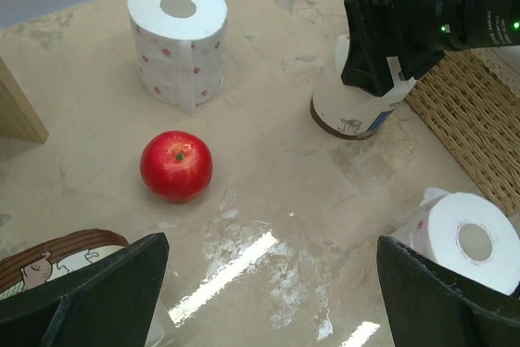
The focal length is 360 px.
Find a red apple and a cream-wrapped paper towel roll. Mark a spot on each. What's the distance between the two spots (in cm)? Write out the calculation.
Red apple: pixel (176, 160), depth ≈ 36.9 cm
Cream-wrapped paper towel roll: pixel (178, 14), depth ≈ 41.3 cm
Gap in the image plane ≈ 17.1 cm
Depth gap = 41.3 - 36.9 = 4.4 cm
Distance = sqrt(gap in the image plane^2 + depth gap^2) = sqrt(17.1^2 + 4.4^2) = 17.7 cm
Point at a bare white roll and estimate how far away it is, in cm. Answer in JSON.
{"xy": [461, 231], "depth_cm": 36.3}
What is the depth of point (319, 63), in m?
0.579
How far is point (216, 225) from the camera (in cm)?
42.1
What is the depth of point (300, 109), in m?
0.528
